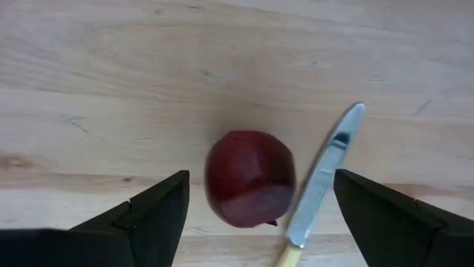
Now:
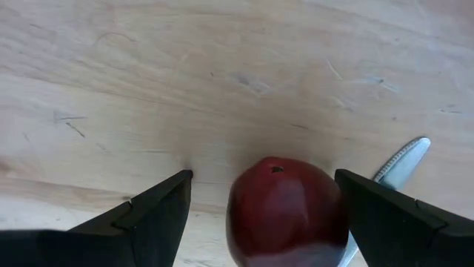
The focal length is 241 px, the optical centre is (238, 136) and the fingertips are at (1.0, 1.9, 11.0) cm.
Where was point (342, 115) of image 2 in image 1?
[289, 92]
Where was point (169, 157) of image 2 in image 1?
[157, 141]
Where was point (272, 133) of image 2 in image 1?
[234, 112]
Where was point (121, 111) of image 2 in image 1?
[113, 108]
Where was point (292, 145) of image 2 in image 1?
[253, 120]
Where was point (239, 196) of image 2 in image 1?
[212, 164]
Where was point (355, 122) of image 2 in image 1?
[300, 96]
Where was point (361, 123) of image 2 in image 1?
[305, 97]
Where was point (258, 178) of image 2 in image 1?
[225, 148]
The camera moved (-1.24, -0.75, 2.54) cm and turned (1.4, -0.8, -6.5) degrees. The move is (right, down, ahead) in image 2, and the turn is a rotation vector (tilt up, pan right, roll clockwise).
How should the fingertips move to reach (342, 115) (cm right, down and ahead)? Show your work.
Match in image 1: (289, 92)
Lens distortion: small
Without the rotation = (289, 92) rotated by (-1.4, 0.8, 6.5) degrees = (297, 104)
Disparity in x = 297 - 342 = -45 px
Pixels from centre = 297 - 238 = 59 px
Depth = (focal length * move right - pixels from centre * move ahead) / disparity = (241 * (-1.24) - 59 * 2.54) / (-45) = (-298.84 - 149.86) / (-45) = -448.7 / (-45) = 10.0 cm
Right of the camera = (x - centre x) * depth / focal length = (342 - 238) * 10.0 / 241 = 4.3 cm
Down from the camera = (y - centre y) * depth / focal length = (115 - 136) * 10.0 / 241 = -0.9 cm
Offset = (right, down, depth) - fingertips = (4.3, -0.9, 10.0) - (1.0, 1.9, 11.0) = (3.3, -2.8, -1.0) cm
If I closed now, would that point be between the fingertips? no
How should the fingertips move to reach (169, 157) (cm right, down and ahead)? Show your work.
Match in image 1: (157, 141)
Lens distortion: small
Without the rotation = (157, 141) rotated by (-1.4, 0.8, 6.5) degrees = (160, 138)
Disparity in y = 138 - 157 = -19 px
Pixels from centre = 138 - 136 = 2 px
Depth = (focal length * move down - pixels from centre * move ahead) / disparity = (241 * (-0.75) - 2 * 2.54) / (-19) = (-180.75 - 5.08) / (-19) = -185.83 / (-19) = 9.8 cm
Right of the camera = (x - centre x) * depth / focal length = (169 - 238) * 9.8 / 241 = -2.8 cm
Down from the camera = (y - centre y) * depth / focal length = (157 - 136) * 9.8 / 241 = 0.9 cm
Offset = (right, down, depth) - fingertips = (-2.8, 0.9, 9.8) - (1.0, 1.9, 11.0) = (-3.8, -1.0, -1.2) cm
If I closed now, would that point be between the fingertips? maybe
